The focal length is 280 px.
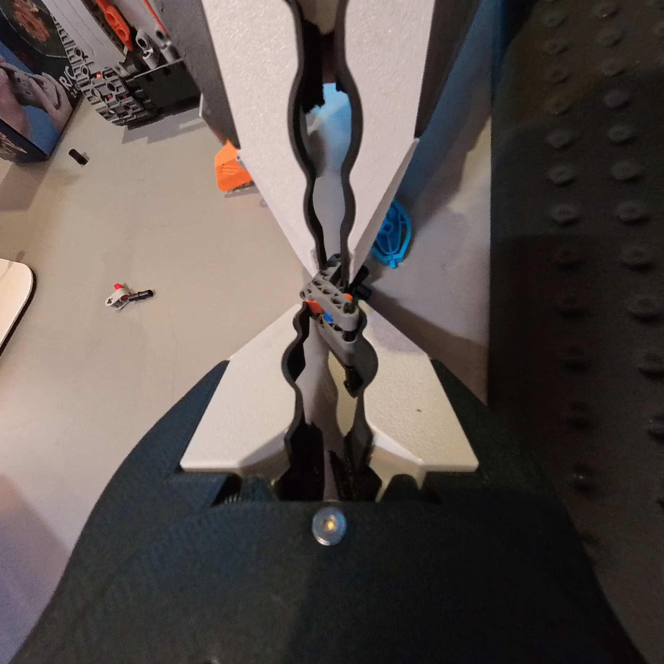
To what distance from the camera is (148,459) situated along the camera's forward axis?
0.064 m

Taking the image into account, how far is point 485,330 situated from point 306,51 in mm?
131

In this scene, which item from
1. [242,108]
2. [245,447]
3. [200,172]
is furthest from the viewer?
[200,172]

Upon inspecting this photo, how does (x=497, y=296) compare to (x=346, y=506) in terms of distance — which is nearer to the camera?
(x=346, y=506)

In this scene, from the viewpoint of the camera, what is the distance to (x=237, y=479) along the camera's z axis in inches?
2.46

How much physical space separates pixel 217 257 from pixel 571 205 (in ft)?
0.655

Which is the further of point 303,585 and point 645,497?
point 645,497

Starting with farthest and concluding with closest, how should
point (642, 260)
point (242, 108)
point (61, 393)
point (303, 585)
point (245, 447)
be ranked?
point (61, 393), point (642, 260), point (242, 108), point (245, 447), point (303, 585)

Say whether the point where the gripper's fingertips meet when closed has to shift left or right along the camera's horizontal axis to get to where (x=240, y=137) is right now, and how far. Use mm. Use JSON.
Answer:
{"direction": "left", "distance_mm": 31}

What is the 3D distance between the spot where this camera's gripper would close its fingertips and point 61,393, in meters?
0.198

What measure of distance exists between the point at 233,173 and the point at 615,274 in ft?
0.702

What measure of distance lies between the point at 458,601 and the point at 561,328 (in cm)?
11.3

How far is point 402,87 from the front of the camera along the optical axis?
0.086m

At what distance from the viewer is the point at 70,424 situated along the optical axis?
182mm

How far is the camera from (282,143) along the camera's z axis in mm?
96

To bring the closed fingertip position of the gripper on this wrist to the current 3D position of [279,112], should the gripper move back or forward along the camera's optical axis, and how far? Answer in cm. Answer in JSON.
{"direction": "back", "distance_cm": 6.1}

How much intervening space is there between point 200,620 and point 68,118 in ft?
1.478

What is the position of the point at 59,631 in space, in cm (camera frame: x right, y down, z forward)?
(-4.0, 4.4, 4.1)

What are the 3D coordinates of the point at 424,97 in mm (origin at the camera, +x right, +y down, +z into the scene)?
(29, -74, 88)

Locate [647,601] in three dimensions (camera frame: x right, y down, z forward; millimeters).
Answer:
(98, 83, 86)

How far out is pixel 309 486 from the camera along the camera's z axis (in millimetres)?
137

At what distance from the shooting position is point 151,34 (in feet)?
0.681

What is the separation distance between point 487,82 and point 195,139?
224mm

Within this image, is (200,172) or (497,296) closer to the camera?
(497,296)

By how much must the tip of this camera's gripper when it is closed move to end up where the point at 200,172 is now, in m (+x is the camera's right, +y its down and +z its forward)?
(-0.105, -0.112, 0.071)

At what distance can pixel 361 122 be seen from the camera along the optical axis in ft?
0.302

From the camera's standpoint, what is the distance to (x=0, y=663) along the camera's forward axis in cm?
14.7
